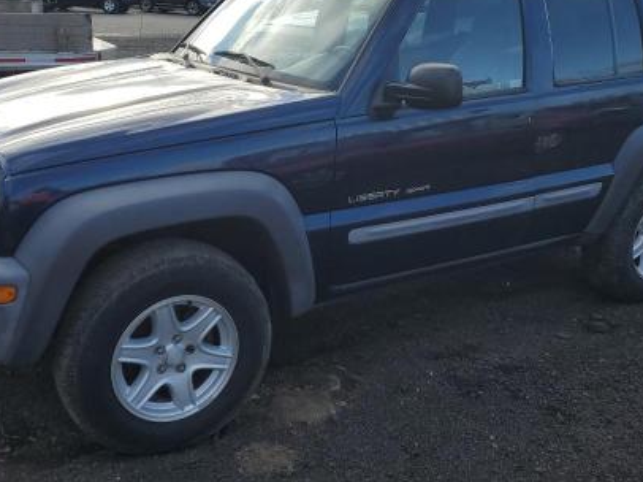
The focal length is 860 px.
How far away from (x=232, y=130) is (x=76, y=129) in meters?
0.56

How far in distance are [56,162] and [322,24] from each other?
1.44 metres

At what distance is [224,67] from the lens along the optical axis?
4000 mm

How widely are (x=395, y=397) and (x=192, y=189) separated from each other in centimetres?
138

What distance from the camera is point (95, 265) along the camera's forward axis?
3140 millimetres

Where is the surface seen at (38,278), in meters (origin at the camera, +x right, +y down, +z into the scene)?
(-0.94, 0.12, 2.87)

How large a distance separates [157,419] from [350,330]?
58.5 inches

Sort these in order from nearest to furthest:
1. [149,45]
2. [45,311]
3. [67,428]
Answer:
1. [45,311]
2. [67,428]
3. [149,45]

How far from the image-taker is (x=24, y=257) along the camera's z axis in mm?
2887

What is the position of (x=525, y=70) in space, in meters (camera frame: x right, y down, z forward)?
(0.95, -0.79, 3.99)

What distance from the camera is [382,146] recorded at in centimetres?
352

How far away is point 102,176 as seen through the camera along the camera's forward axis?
9.73 ft

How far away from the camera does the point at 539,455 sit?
134 inches

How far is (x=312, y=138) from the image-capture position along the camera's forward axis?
3.34 m

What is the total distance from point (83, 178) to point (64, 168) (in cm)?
7

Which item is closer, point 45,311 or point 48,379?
point 45,311

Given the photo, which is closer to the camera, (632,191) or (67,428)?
(67,428)

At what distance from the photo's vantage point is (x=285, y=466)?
3266 millimetres

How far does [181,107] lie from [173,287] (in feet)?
2.34

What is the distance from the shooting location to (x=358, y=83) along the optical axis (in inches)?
137

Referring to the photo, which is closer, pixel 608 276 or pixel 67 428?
pixel 67 428

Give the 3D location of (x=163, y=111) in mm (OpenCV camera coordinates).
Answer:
(-598, -490, 3245)

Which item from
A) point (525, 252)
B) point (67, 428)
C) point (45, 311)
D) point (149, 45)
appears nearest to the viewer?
point (45, 311)
